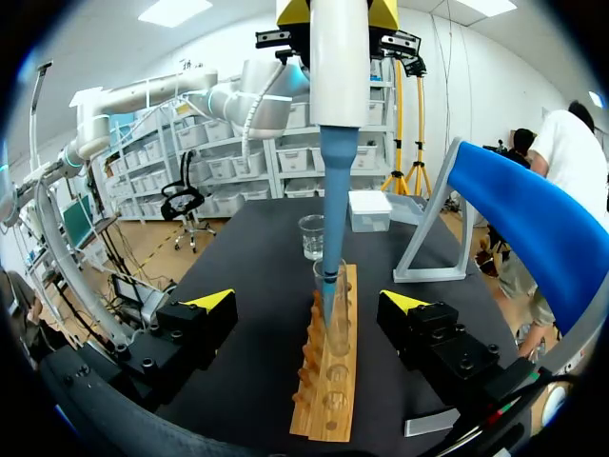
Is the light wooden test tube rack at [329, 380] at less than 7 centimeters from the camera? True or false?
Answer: false
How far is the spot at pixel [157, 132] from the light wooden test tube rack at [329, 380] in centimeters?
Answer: 331.2
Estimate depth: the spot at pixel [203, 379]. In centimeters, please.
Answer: 20.1
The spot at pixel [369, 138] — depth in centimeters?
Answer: 198.3
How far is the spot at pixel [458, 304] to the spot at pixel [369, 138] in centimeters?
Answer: 205.4
